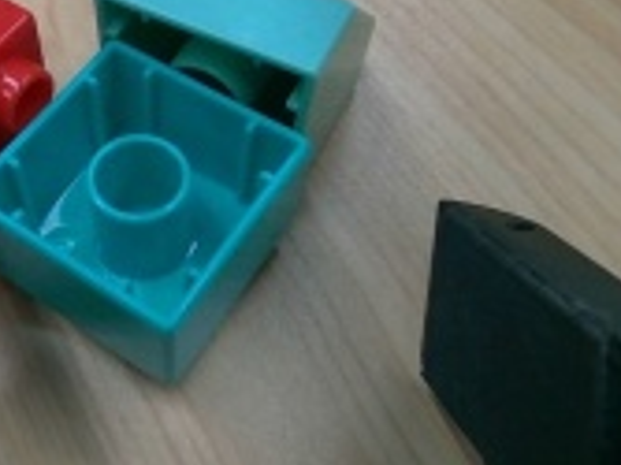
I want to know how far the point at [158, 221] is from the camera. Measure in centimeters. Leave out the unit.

8.2

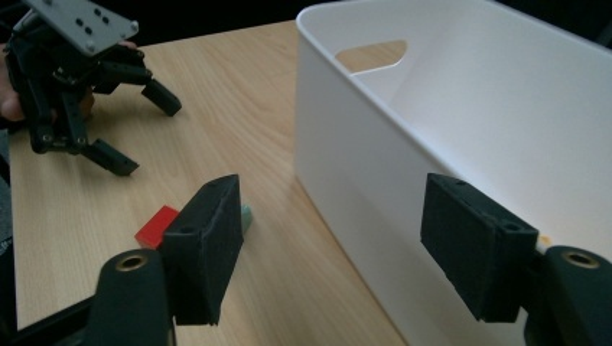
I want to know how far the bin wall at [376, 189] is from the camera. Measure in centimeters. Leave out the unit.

17.1

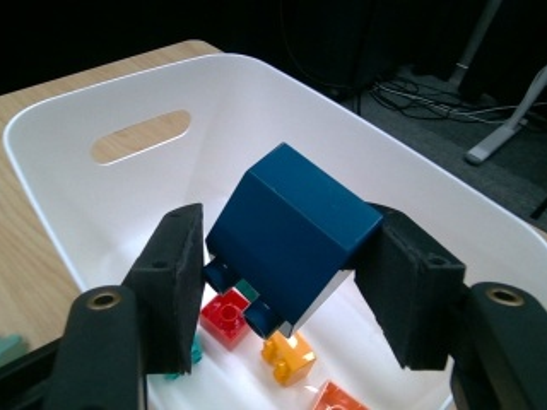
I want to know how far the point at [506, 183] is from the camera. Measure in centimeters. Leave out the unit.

153.7

